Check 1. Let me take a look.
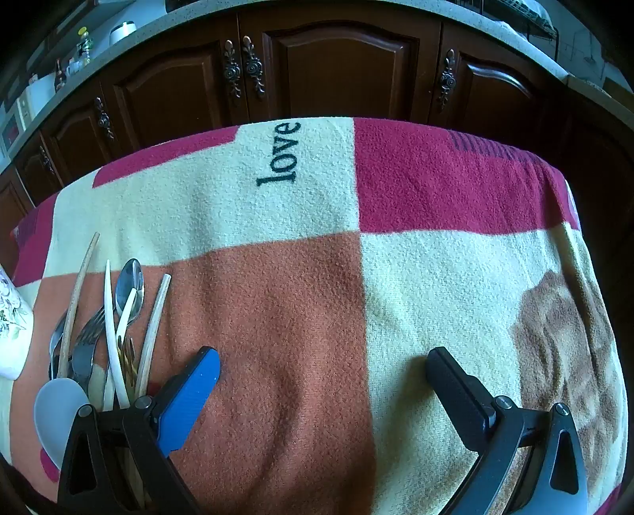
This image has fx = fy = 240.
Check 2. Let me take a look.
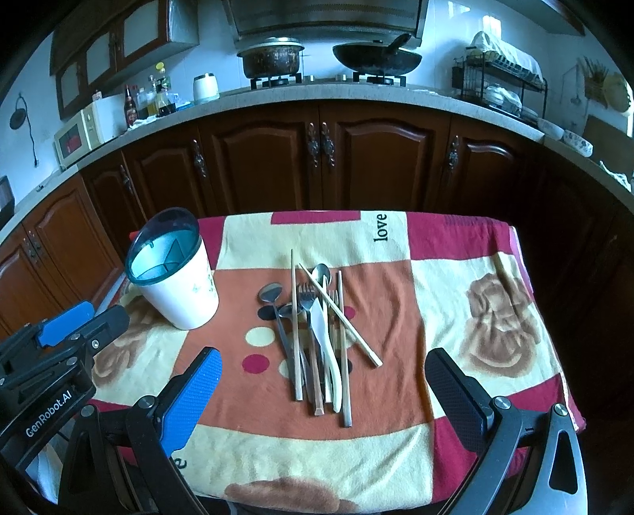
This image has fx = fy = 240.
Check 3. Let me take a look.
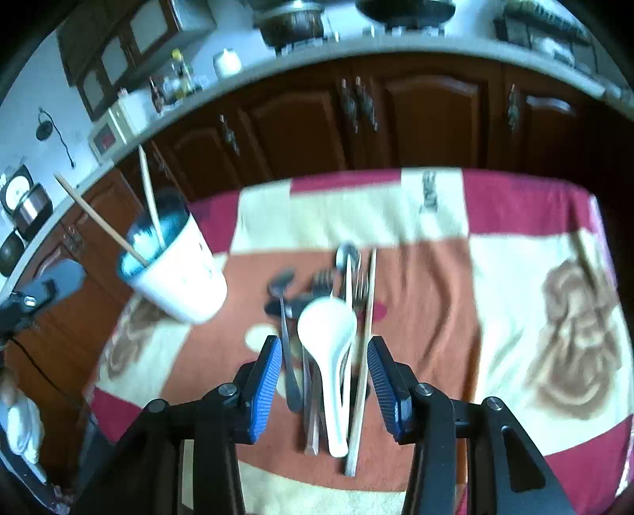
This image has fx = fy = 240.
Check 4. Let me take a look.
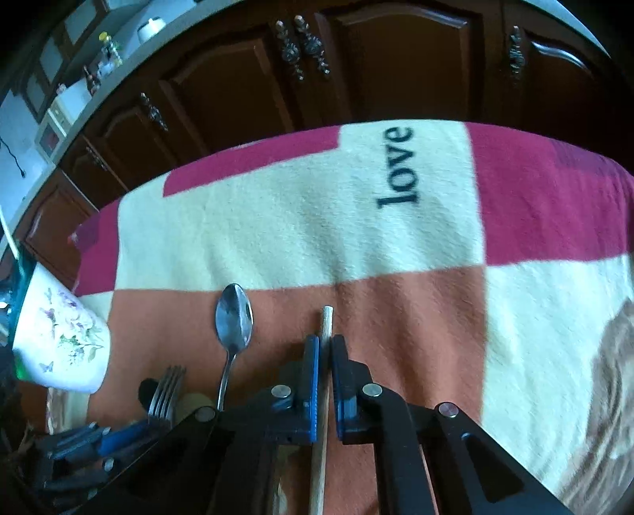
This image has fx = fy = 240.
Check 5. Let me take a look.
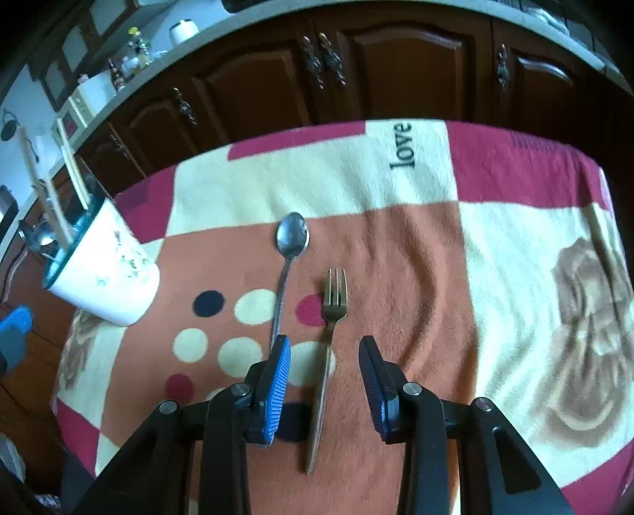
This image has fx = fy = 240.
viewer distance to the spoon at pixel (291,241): 0.212 m
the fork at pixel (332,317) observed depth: 0.171 m
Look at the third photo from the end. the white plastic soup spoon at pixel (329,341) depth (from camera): 0.216 m
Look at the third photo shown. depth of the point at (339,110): 0.535 m
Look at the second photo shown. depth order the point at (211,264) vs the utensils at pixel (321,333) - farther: the point at (211,264)
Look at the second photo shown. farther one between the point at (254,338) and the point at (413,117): the point at (413,117)
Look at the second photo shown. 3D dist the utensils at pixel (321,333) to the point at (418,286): 0.179 m
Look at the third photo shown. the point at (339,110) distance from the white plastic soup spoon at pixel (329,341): 0.601 m
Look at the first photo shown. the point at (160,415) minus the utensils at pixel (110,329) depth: -0.045 m
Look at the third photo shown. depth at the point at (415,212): 0.279 m
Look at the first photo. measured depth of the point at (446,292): 0.122 m
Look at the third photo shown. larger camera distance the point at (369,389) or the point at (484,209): the point at (484,209)
